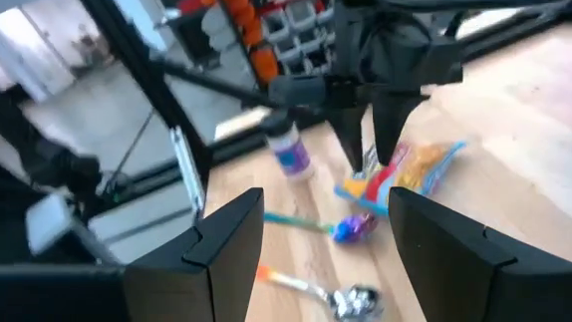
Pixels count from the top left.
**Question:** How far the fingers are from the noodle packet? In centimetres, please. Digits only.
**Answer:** 29.5

